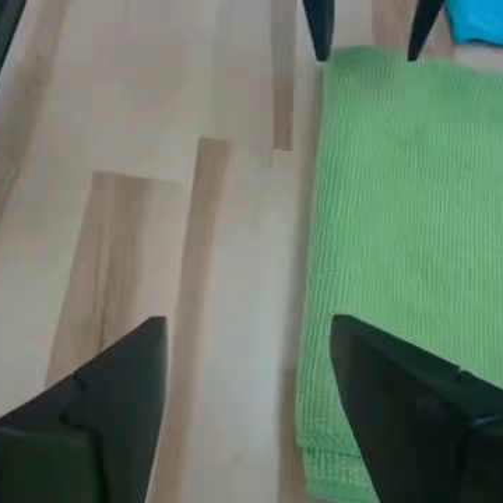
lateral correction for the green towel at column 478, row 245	right
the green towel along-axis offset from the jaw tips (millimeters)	94
